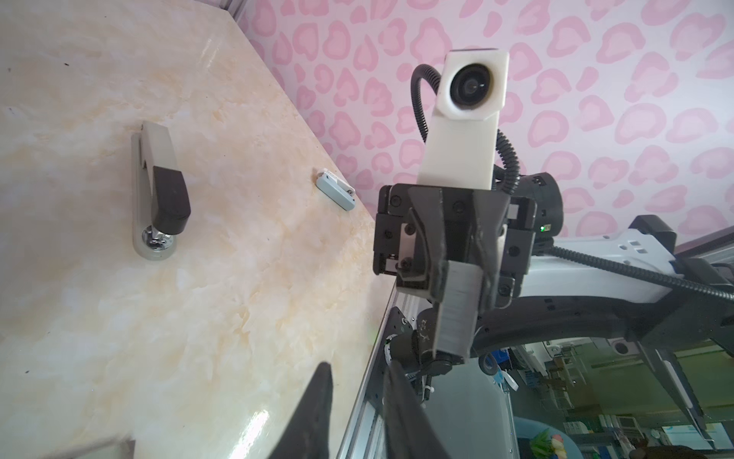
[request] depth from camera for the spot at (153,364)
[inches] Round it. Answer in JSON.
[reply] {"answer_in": 9}
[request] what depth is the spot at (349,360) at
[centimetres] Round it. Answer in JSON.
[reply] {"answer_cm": 41}
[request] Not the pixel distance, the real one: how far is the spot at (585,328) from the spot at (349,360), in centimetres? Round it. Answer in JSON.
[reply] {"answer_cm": 31}
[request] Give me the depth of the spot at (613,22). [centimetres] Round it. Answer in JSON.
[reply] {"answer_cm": 45}
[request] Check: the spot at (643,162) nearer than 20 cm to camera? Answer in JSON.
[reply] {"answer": false}
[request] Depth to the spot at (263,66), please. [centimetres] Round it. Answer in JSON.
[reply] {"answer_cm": 60}
